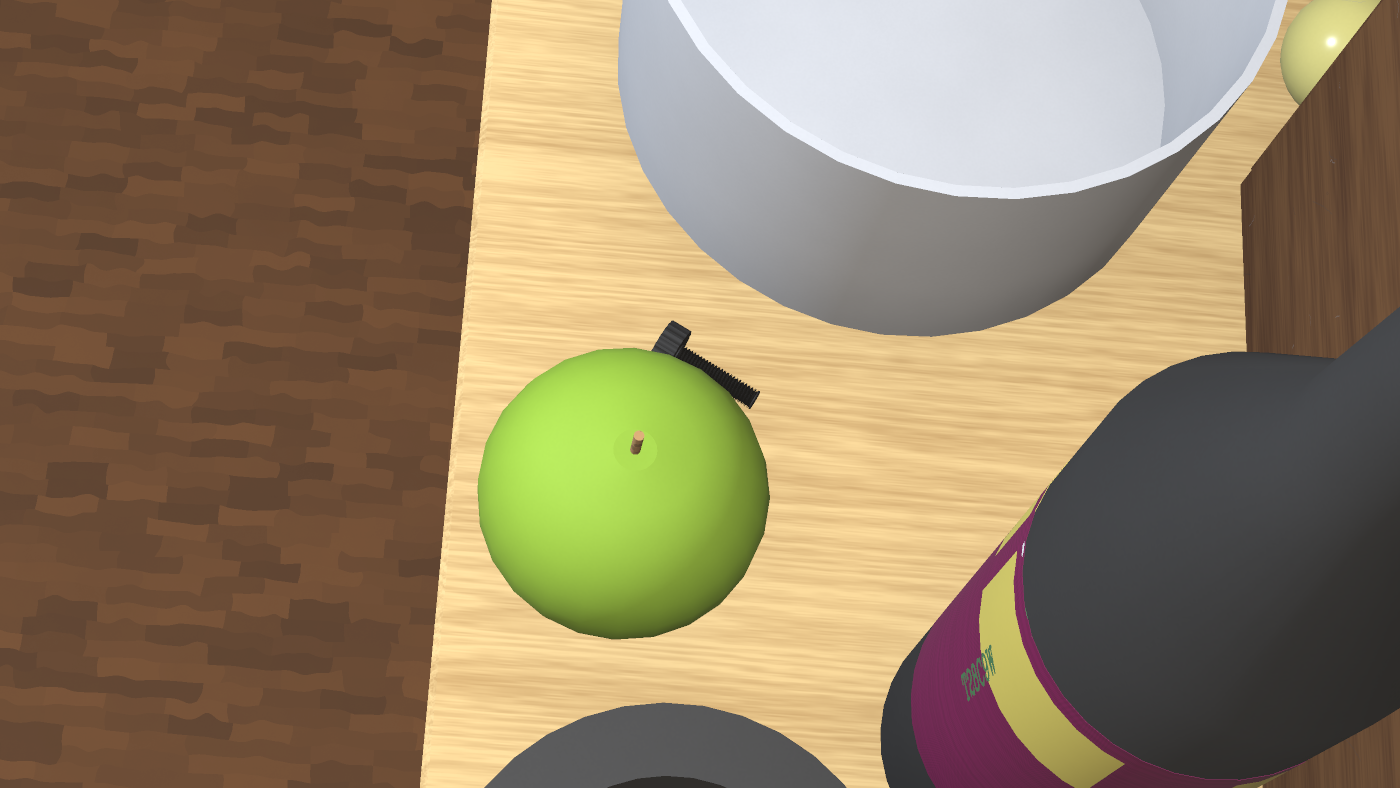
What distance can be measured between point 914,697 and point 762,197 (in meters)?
0.133

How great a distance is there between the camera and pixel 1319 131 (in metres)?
0.596

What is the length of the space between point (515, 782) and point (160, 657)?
2.505ft

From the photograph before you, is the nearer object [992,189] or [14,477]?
[992,189]

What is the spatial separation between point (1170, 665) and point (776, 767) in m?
0.153

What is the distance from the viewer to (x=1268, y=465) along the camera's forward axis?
0.371m

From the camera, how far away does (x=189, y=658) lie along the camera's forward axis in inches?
48.91

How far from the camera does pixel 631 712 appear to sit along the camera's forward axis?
0.532 metres

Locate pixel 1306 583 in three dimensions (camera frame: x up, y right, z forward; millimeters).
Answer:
(-32, 101, 374)

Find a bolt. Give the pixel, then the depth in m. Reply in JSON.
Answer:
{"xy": [676, 347], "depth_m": 0.603}

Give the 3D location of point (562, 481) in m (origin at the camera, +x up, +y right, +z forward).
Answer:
(-0.021, -0.033, 0.534)

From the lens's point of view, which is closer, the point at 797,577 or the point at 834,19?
the point at 797,577

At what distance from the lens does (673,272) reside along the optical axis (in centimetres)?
62.7

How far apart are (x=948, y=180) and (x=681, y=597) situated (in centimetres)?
16.7

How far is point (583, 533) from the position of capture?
532 millimetres

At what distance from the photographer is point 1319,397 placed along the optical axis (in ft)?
1.171

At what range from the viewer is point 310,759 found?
1.230m

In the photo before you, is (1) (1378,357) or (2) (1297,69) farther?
(2) (1297,69)
